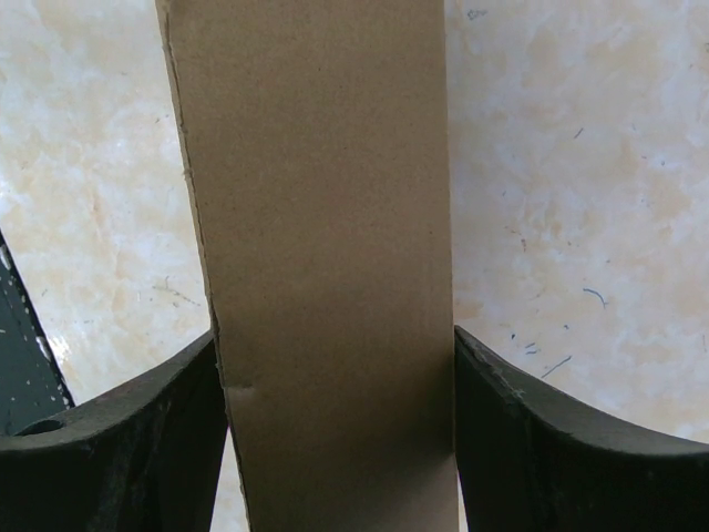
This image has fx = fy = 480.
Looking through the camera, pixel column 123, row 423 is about 8 cm away.
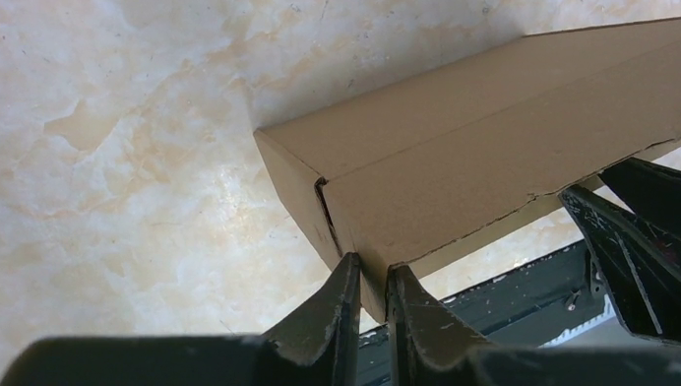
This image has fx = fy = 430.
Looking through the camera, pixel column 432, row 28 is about 35 cm away.
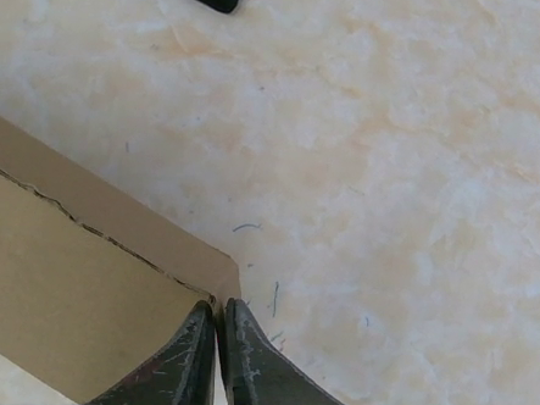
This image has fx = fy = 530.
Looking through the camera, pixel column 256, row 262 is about 37 cm away.
